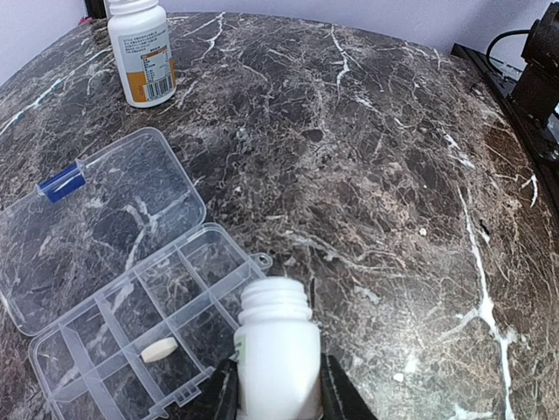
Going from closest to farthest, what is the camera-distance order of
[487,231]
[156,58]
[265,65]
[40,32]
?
[487,231] → [156,58] → [265,65] → [40,32]

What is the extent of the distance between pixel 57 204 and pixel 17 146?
11.6cm

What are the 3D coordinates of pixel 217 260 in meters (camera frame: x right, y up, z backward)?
(-0.030, -0.027, -0.163)

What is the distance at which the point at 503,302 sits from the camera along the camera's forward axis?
15.0cm

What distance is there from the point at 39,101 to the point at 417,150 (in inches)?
15.71

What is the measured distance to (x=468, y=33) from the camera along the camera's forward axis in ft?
1.29

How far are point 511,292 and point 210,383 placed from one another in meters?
0.20

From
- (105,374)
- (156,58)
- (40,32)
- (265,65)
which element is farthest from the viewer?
(40,32)

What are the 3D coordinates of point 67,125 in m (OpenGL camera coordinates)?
(-0.193, 0.081, -0.230)

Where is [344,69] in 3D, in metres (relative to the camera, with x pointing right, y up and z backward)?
(0.080, 0.156, -0.300)

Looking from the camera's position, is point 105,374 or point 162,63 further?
point 162,63

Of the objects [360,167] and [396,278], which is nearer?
[396,278]

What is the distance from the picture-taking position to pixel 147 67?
0.21 metres

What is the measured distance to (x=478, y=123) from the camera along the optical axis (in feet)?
0.87

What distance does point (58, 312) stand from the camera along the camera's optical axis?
13.6 cm

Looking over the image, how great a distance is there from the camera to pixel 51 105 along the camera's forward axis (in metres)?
0.25

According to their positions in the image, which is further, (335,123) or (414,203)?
(335,123)

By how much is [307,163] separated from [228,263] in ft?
0.31

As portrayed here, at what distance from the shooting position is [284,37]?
34.5 centimetres

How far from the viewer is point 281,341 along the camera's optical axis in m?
0.08

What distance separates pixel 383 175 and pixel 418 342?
11.9 cm

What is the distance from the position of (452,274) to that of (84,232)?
236mm

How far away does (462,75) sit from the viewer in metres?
0.34
